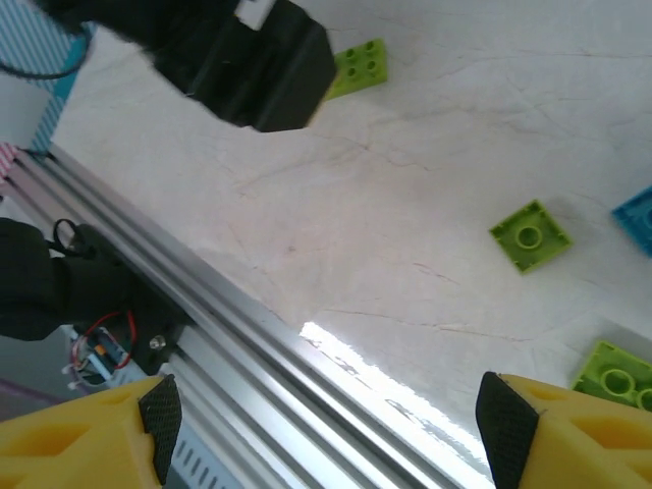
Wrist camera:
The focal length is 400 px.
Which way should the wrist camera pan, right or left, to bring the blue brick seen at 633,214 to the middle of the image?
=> right
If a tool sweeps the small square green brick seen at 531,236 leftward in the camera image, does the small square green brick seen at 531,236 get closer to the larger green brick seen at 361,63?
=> yes
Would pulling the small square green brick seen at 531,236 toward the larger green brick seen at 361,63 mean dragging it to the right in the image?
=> no
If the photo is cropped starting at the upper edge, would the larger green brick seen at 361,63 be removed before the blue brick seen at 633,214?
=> yes
